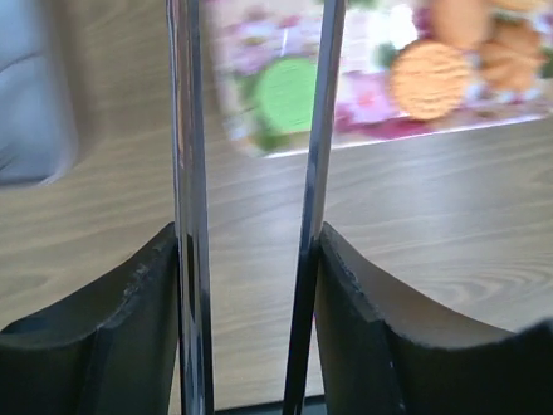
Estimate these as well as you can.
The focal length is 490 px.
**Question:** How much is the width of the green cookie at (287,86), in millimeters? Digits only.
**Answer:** 34

